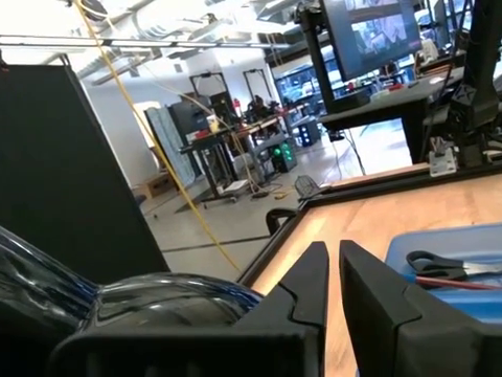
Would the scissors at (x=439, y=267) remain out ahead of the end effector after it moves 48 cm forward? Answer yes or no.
No.
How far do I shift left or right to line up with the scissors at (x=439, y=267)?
About 16.2 cm right.
